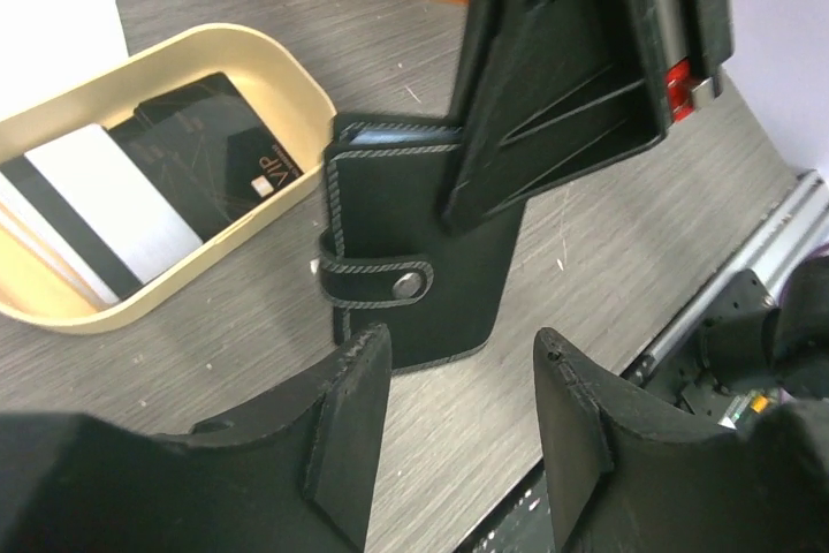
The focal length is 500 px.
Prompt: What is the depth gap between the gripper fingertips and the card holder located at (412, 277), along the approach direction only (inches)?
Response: roughly 1.5in

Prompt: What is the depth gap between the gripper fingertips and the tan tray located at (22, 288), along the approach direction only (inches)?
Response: roughly 2.6in

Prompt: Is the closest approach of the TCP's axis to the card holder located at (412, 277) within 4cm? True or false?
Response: true

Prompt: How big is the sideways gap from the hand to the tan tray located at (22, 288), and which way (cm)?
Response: left by 21.3cm

